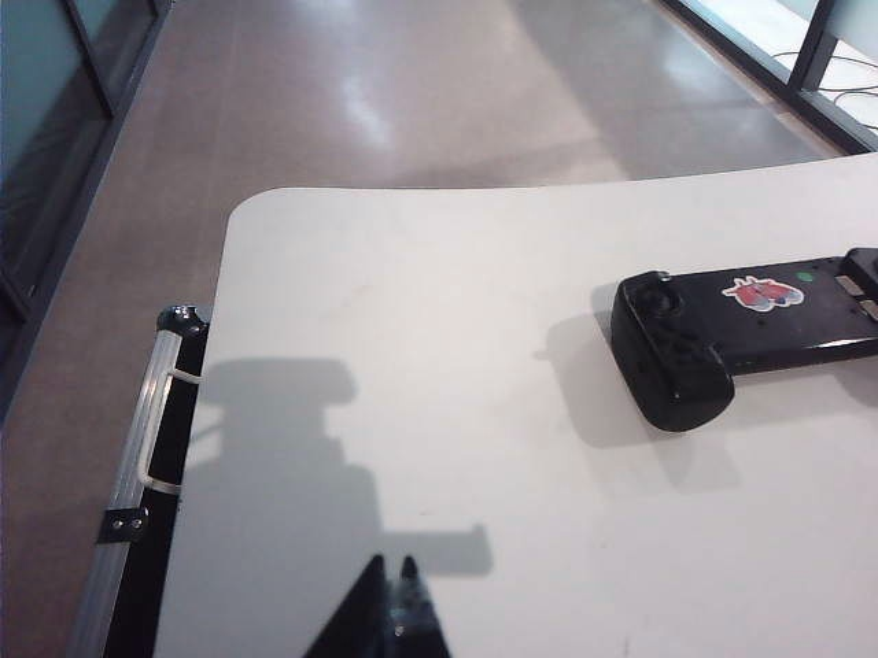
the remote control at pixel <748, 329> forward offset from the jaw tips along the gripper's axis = 27.4 cm
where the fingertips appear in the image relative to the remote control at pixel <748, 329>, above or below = below
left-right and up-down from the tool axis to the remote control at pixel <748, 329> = 18.9 cm right, 10.6 cm down
